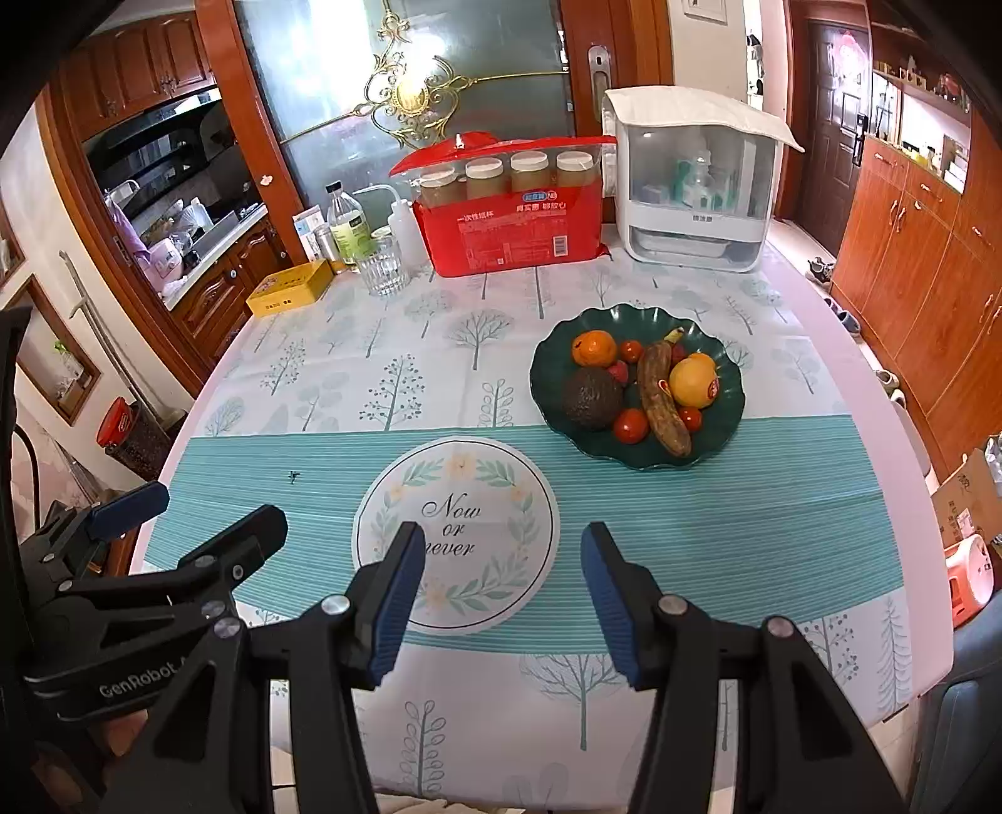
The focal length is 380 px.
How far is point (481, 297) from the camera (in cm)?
56.6
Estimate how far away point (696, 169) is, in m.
0.421
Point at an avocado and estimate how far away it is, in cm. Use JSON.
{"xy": [593, 397], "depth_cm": 35.1}
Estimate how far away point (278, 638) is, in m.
0.069
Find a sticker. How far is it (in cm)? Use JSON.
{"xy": [481, 501], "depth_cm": 36.4}
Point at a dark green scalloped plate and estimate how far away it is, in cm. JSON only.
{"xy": [624, 320], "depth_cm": 46.0}
